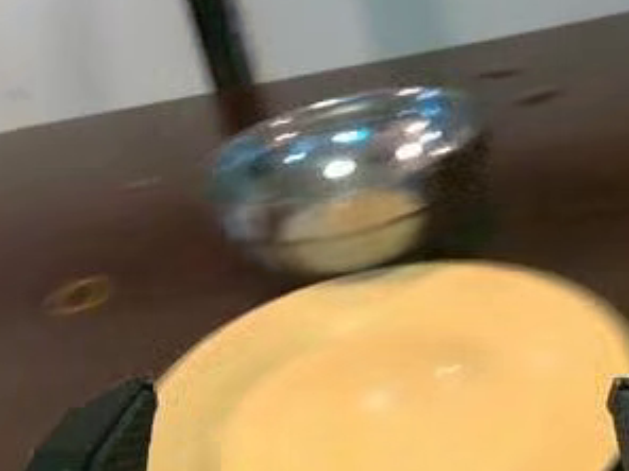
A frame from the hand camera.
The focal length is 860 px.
Input: Please tell me the depth of pixel <355, 419> as seen from the camera. In cm, please.
Output: 36.7 centimetres.
Input: Determine the distance from pixel <355, 419> to pixel <245, 351>. In cm, please.
Output: 7.5 centimetres.
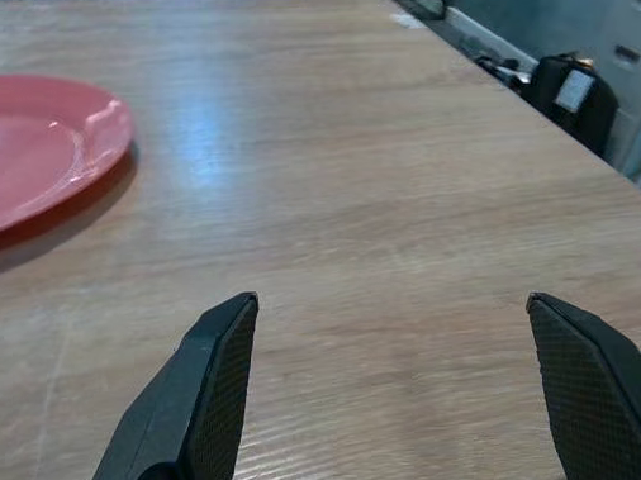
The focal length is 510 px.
Input: Please tell me the depth of pixel <112, 299> as seen from the camera. In cm, please.
Output: 23.7 centimetres.
Input: Determine the distance from pixel <423, 46> to pixel <67, 300>. In cm, please.
Output: 45.2 centimetres.
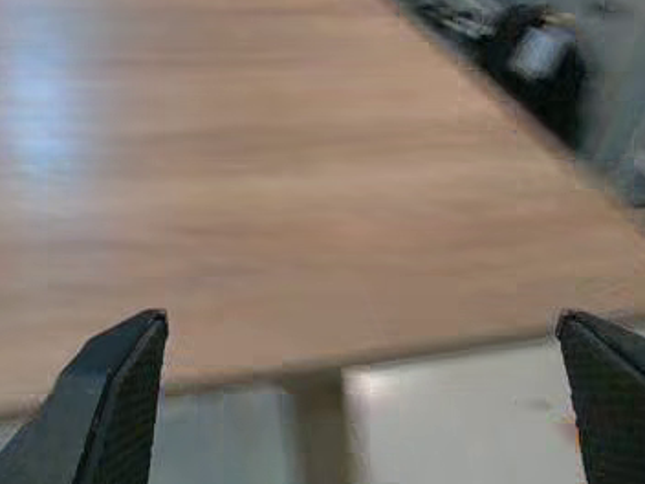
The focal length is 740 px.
Input: Please tell me the depth of pixel <182, 285> as seen from the camera. In cm, please.
Output: 27.7 centimetres.
Input: Determine the distance from pixel <345, 360> to pixel <336, 129>. In cm, please.
Output: 17.1 centimetres.
